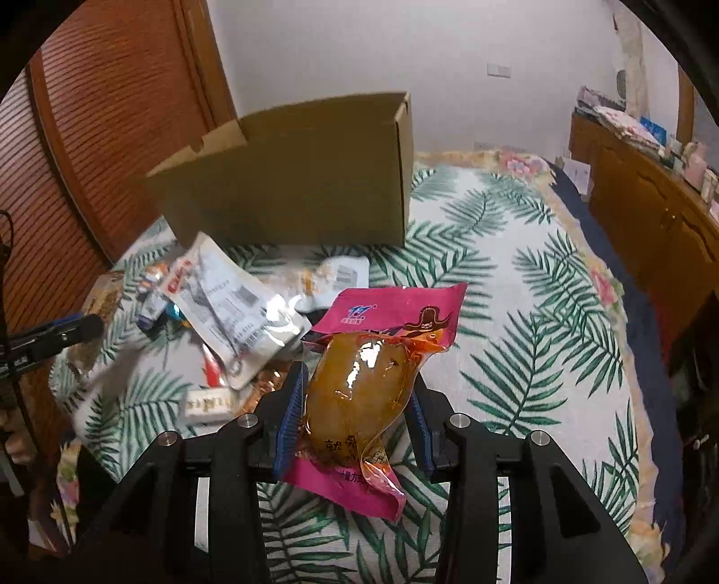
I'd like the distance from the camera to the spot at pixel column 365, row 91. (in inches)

Around 60 inches

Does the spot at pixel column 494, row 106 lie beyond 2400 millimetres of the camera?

Nope

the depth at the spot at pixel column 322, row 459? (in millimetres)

Around 92 millimetres

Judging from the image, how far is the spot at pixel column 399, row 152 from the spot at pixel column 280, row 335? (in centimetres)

Around 16 centimetres

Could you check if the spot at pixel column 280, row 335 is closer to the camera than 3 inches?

Nope

